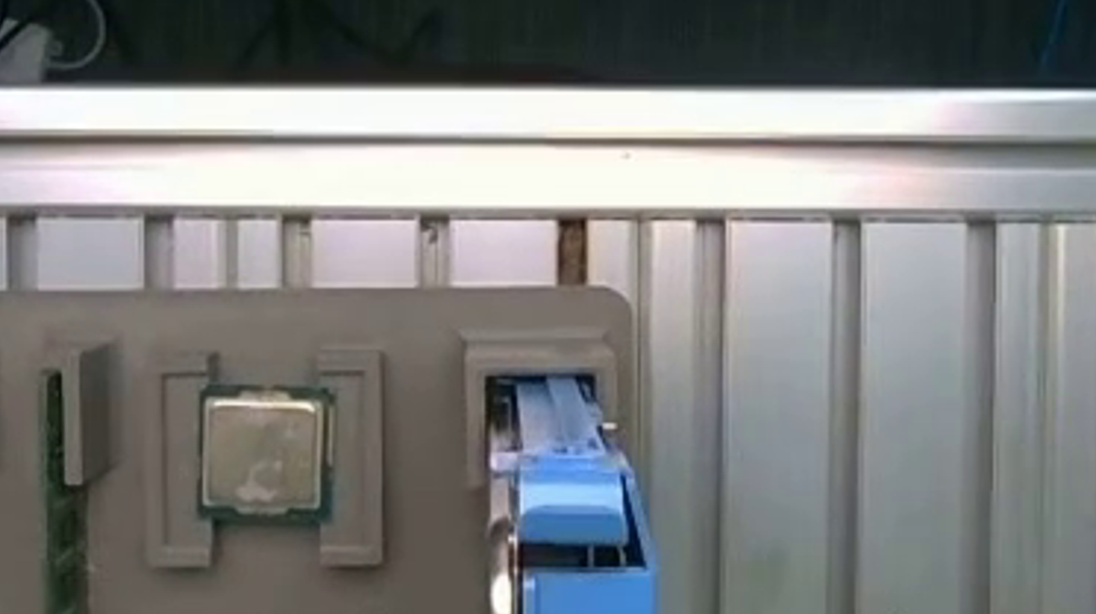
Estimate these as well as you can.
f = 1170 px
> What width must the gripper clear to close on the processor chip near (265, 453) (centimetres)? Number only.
3.7
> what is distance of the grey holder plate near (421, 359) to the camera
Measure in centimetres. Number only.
32.8
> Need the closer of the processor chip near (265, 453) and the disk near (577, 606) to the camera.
disk
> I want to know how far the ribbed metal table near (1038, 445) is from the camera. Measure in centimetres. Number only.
33.8
